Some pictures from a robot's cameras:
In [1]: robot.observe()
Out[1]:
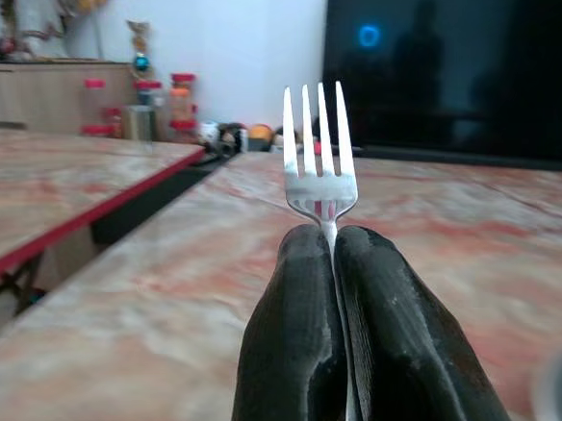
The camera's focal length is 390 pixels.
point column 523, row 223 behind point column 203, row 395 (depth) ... 27.1cm
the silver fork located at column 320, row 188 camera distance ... 12.2cm
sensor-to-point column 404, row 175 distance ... 77.1cm
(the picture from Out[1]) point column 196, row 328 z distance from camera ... 30.5cm
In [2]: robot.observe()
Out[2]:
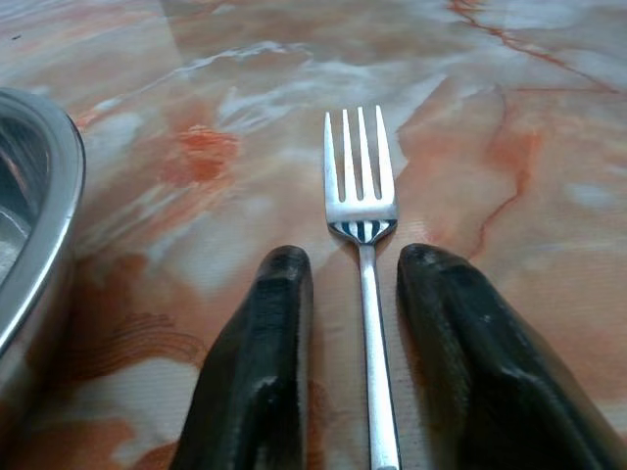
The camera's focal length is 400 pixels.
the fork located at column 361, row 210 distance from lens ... 12.3cm
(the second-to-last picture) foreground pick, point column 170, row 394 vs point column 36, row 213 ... Point column 170, row 394
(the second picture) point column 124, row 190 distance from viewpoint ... 15.2cm
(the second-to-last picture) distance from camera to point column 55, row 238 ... 48.5cm
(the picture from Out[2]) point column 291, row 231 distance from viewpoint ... 12.6cm
